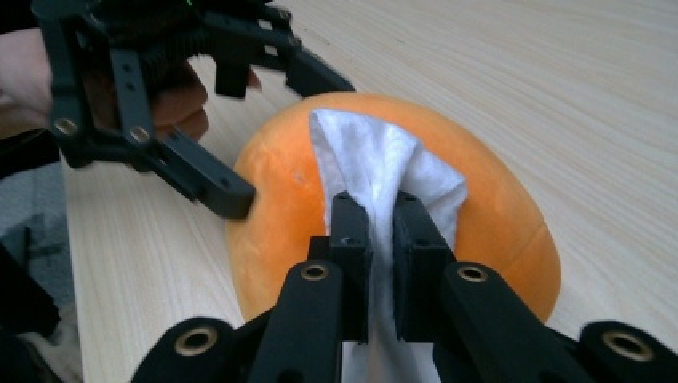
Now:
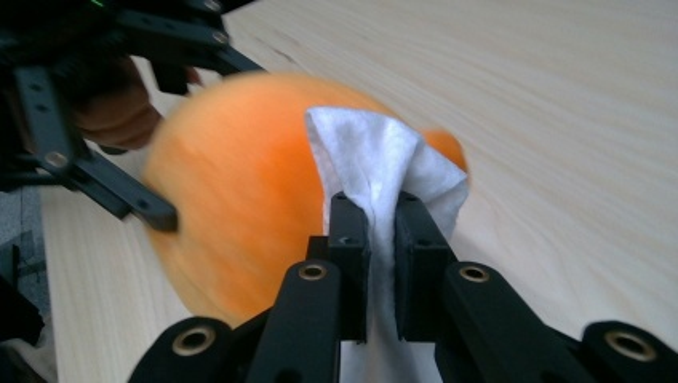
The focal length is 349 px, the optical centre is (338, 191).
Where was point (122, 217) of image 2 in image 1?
moved
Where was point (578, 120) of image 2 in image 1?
[634, 144]
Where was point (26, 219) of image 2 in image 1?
[38, 201]
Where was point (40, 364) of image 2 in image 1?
[57, 364]
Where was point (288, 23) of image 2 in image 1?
[319, 21]
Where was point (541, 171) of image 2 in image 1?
[595, 199]
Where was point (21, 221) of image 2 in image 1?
[34, 203]
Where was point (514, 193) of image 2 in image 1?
[566, 222]
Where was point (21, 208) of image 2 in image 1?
[34, 190]
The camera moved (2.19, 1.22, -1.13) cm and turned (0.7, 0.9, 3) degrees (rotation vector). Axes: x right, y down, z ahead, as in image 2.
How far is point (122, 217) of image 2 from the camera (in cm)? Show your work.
Same point in image 1: it moved, so can't triangulate
Depth ≈ 13.4 cm
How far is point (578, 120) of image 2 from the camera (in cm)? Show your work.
Same point in image 1: (634, 144)
Lens distortion: small
Corrected for the turn = (634, 144) rotated by (-0.7, -0.9, -3) degrees = (621, 134)
Parallax in x = 621 - 578 = 43 px
Pixels from centre = 621 - 338 = 283 px
Depth = (focal length · move right - pixels from centre · move ahead) / parallax = (349 · 2.19 - 283 · (-1.13)) / 43 = (764.31 - (-319.79)) / 43 = 1084.1 / 43 = 25.2 cm
